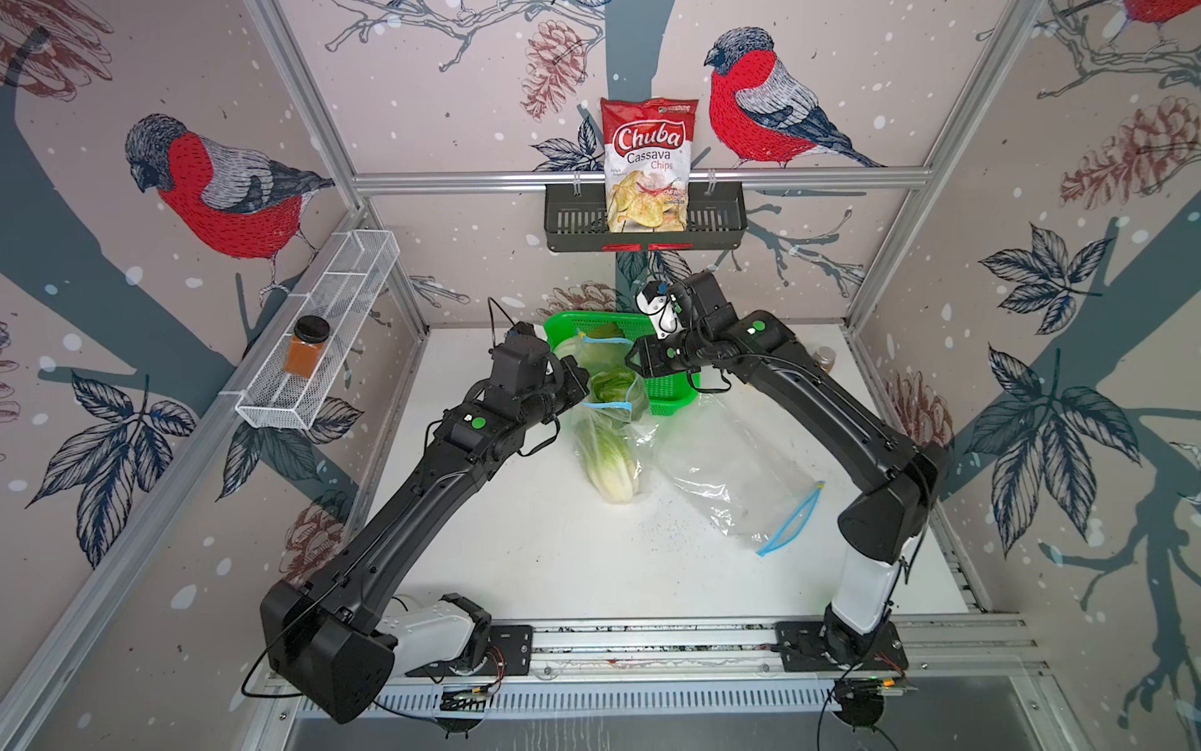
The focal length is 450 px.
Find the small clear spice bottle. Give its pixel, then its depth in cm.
(826, 357), 101.6 cm
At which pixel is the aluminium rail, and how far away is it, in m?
(737, 647), 0.762 m
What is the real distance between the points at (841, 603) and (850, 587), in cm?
5.5
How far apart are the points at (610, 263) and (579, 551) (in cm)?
68.4
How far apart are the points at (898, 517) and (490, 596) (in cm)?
67.5
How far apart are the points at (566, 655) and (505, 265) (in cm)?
85.8
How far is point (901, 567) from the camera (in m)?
0.534
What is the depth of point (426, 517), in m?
0.450
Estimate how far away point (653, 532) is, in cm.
87.8
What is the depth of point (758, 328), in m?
0.554
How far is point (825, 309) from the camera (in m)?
1.250
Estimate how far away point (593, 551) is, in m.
0.855
